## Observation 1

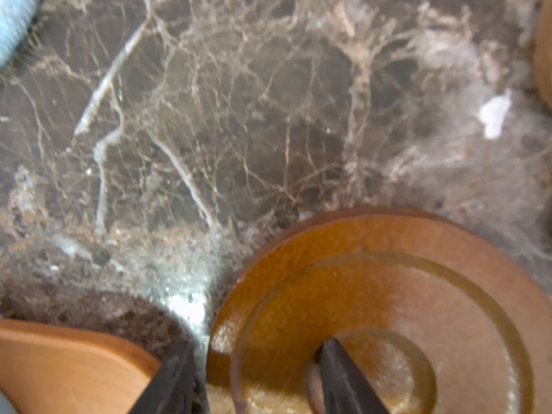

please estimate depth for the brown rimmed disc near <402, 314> 8.9 cm
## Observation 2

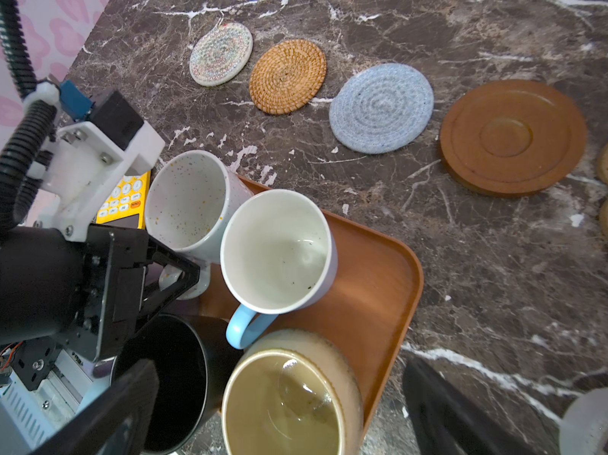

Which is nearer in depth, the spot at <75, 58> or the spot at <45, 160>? the spot at <45, 160>
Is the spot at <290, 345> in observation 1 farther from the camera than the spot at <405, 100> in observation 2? no
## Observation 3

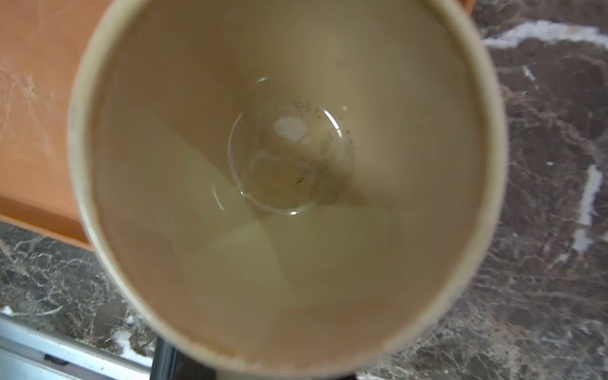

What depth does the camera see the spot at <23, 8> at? 12.6 cm
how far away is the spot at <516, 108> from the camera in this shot 15.0 cm
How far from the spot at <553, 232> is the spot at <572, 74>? 6.9 cm
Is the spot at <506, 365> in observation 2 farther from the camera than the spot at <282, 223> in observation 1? yes
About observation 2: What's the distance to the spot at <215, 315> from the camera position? 28.4 cm
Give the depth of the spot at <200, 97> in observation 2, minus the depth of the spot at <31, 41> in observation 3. 24.5 cm
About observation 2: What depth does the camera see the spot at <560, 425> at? 21.2 cm
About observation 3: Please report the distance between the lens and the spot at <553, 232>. 15.9 cm
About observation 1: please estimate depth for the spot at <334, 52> 8.5 cm
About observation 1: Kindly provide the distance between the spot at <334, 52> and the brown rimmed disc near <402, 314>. 7.5 cm
